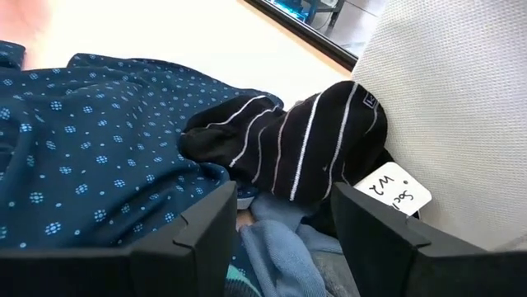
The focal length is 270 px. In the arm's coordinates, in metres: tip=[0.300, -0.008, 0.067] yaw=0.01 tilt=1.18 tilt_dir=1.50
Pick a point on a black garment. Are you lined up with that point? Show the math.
Black garment: pixel (302, 148)
Spot straight below the gripper: (258, 262)
Error right in the picture ≈ 0.019 m
Error up in the picture ≈ 0.053 m
Picture right, in the arm's axes = (cos(yaw), sin(yaw)) = (cos(0.01), sin(0.01)) = (1.000, 0.010)
Picture up, in the arm's axes = (-sin(yaw), cos(yaw)) = (-0.010, 1.000)
Move = error right × picture right + error up × picture up = 0.019 × (1.000, 0.010) + 0.053 × (-0.010, 1.000) = (0.018, 0.053) m
Target = tip + move = (0.300, -0.008) + (0.018, 0.053) = (0.318, 0.045) m
Length of the move = √(0.018² + 0.053²) = 0.056 m
Lined up (within 0.02 m)? 0.056 ≥ 0.02, so no
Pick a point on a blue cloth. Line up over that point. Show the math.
Blue cloth: pixel (281, 240)
Spot straight below the gripper: (258, 262)
Error right in the picture ≈ 0.012 m
Error up in the picture ≈ 0.011 m
Picture right, in the arm's axes = (cos(yaw), sin(yaw)) = (cos(0.01), sin(0.01)) = (1.000, 0.010)
Picture up, in the arm's axes = (-sin(yaw), cos(yaw)) = (-0.010, 1.000)
Move = error right × picture right + error up × picture up = 0.012 × (1.000, 0.010) + 0.011 × (-0.010, 1.000) = (0.012, 0.011) m
Target = tip + move = (0.300, -0.008) + (0.012, 0.011) = (0.312, 0.003) m
Length of the move = √(0.012² + 0.011²) = 0.016 m
Lined up already (within 0.02 m)? 0.016 < 0.02, so yes
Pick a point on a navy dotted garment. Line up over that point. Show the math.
Navy dotted garment: pixel (100, 182)
Spot straight below the gripper: (258, 262)
Error right in the picture ≈ -0.082 m
Error up in the picture ≈ 0.011 m
Picture right, in the arm's axes = (cos(yaw), sin(yaw)) = (cos(0.01), sin(0.01)) = (1.000, 0.010)
Picture up, in the arm's axes = (-sin(yaw), cos(yaw)) = (-0.010, 1.000)
Move = error right × picture right + error up × picture up = -0.082 × (1.000, 0.010) + 0.011 × (-0.010, 1.000) = (-0.082, 0.010) m
Target = tip + move = (0.300, -0.008) + (-0.082, 0.010) = (0.218, 0.002) m
Length of the move = √((-0.082)² + 0.010²) = 0.083 m
Lined up already (within 0.02 m)? 0.083 ≥ 0.02, so no
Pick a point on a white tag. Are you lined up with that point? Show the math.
White tag: pixel (389, 185)
Spot straight below the gripper: (258, 262)
Error right in the picture ≈ 0.080 m
Error up in the picture ≈ 0.044 m
Picture right, in the arm's axes = (cos(yaw), sin(yaw)) = (cos(0.01), sin(0.01)) = (1.000, 0.010)
Picture up, in the arm's axes = (-sin(yaw), cos(yaw)) = (-0.010, 1.000)
Move = error right × picture right + error up × picture up = 0.080 × (1.000, 0.010) + 0.044 × (-0.010, 1.000) = (0.080, 0.045) m
Target = tip + move = (0.300, -0.008) + (0.080, 0.045) = (0.380, 0.037) m
Length of the move = √(0.080² + 0.045²) = 0.092 m
Lined up (within 0.02 m)? 0.092 ≥ 0.02, so no
